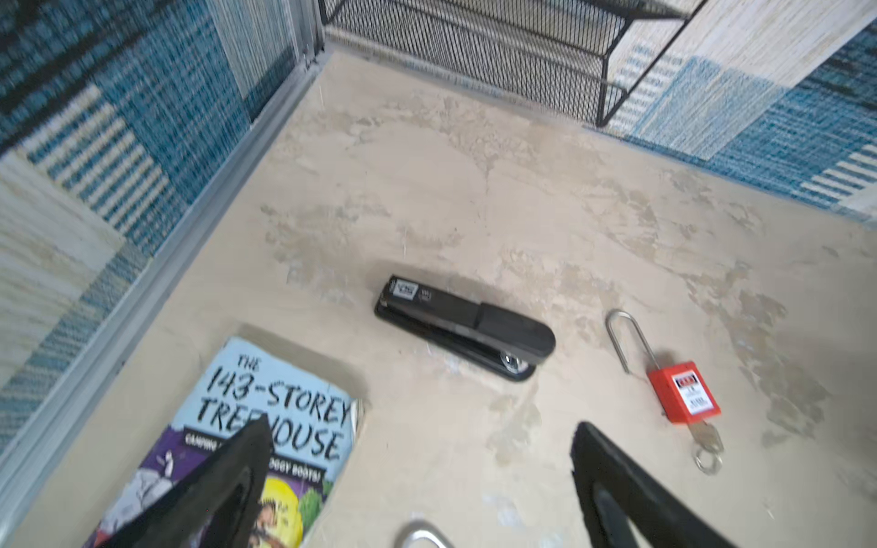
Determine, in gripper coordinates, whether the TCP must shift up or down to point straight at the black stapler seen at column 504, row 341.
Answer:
down
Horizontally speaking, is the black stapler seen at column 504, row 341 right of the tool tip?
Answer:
yep
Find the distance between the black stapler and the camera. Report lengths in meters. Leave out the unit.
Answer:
0.238
